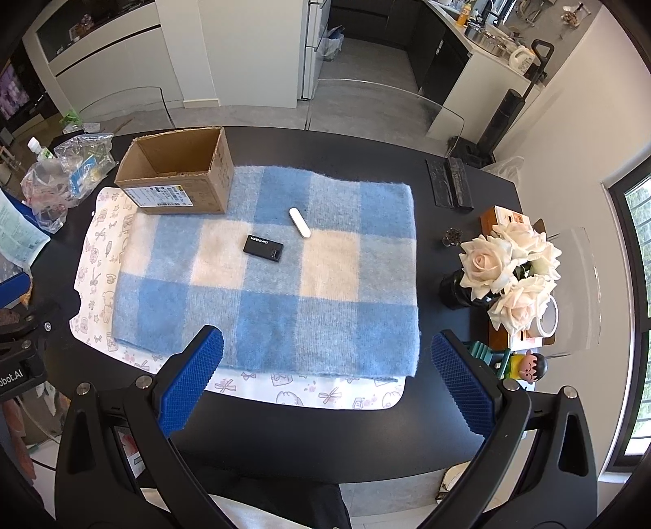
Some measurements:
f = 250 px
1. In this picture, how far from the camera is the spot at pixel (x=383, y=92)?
Approx. 152 cm
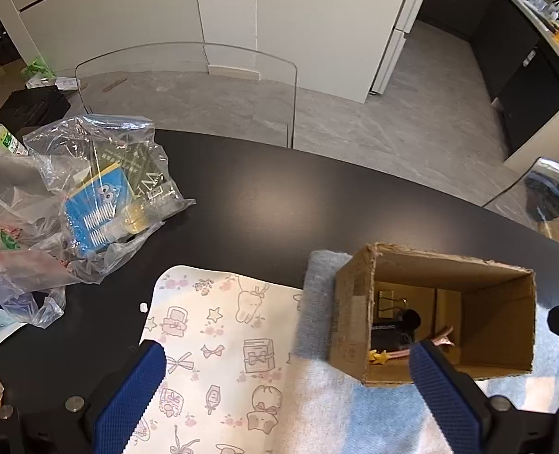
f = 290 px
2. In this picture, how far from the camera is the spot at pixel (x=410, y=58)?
Approx. 166 cm
